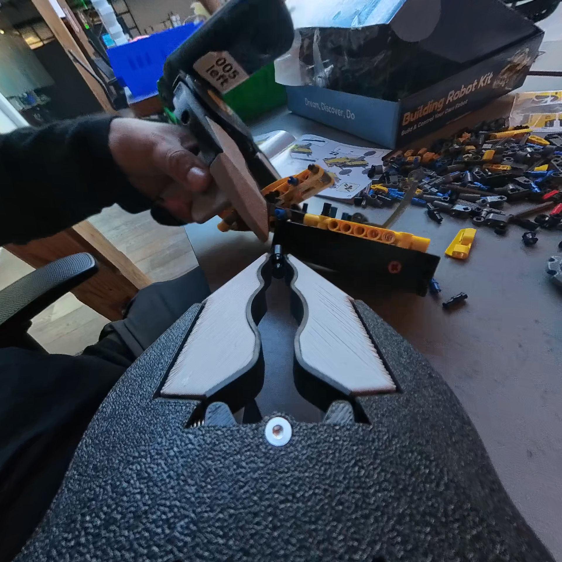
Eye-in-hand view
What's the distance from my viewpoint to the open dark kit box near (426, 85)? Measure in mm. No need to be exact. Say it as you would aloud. three hundred one millimetres
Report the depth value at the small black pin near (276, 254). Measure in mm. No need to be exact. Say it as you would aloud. one hundred forty-one millimetres
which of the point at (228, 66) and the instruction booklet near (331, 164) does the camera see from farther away the instruction booklet near (331, 164)
